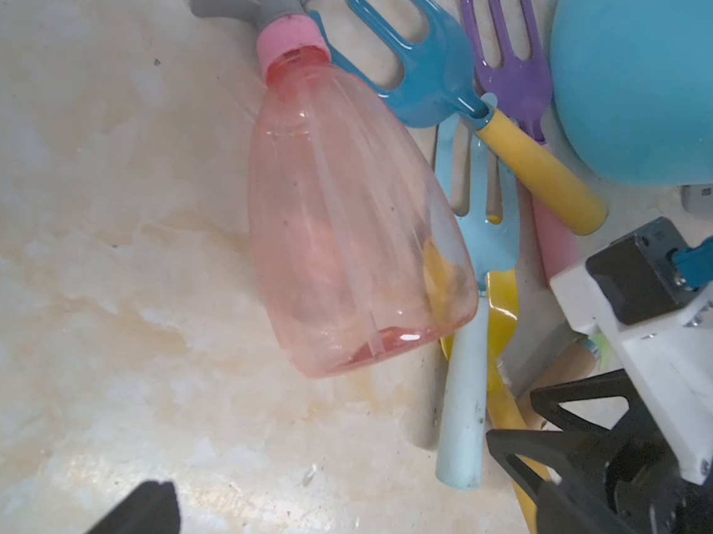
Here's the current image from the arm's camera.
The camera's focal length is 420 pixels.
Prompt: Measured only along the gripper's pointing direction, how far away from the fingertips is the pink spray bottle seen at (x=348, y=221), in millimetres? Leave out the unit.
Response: 68

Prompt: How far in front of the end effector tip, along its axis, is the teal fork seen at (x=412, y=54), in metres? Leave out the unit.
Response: 0.19

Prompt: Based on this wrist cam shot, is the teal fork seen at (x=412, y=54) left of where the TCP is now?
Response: No.

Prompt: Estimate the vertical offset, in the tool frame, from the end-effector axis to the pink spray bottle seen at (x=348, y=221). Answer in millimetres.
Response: up: 33

